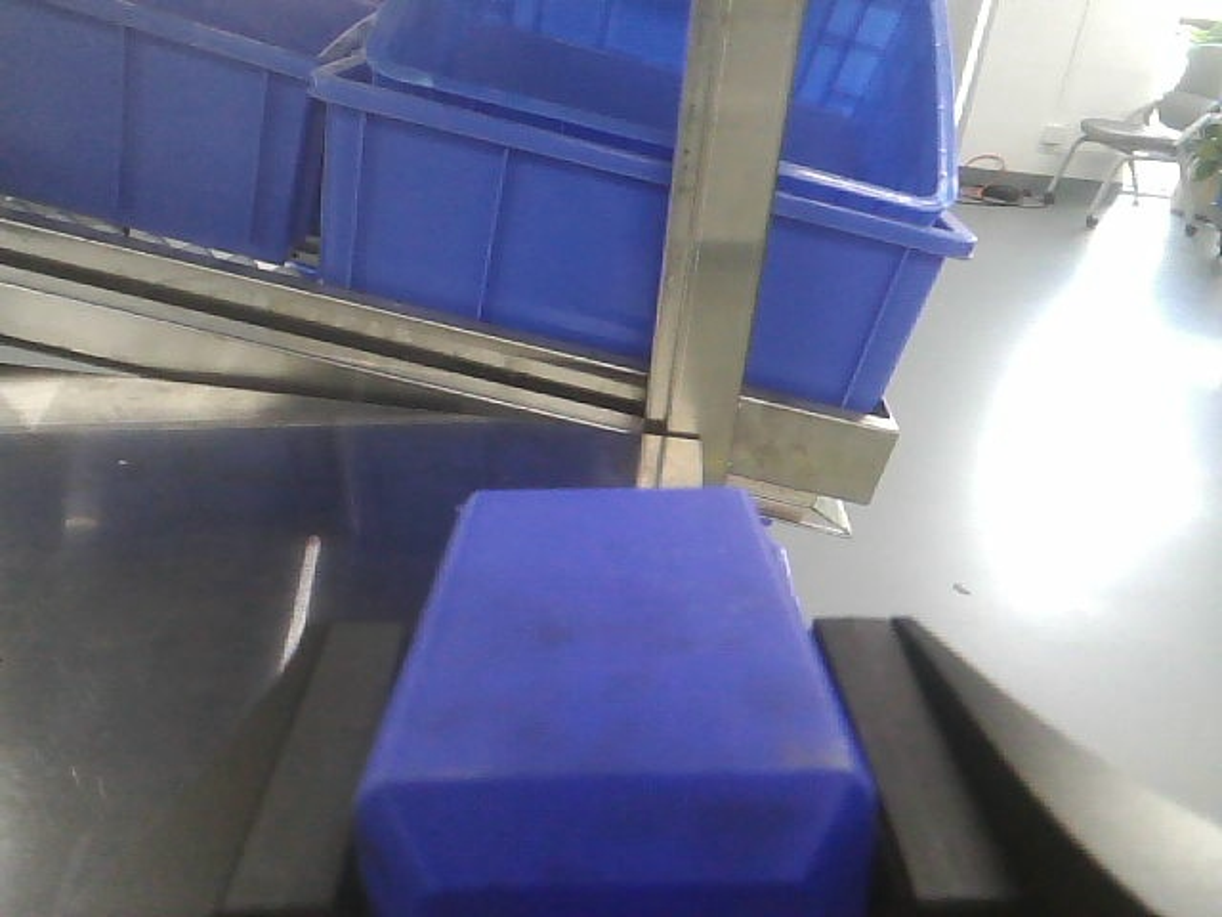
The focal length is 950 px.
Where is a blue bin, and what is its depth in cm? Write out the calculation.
Pixel: (617, 736)
Endpoints: (390, 703), (841, 703)
Span in pixels = 841 − 390 = 451 px
True span ≈ 4.1 cm
Distance = focal length × true span ÷ span in pixels = 950 × 4.1 ÷ 451 = 8.6 cm
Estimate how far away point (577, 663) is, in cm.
9.0
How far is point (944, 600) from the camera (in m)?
1.756
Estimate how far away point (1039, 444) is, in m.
2.348
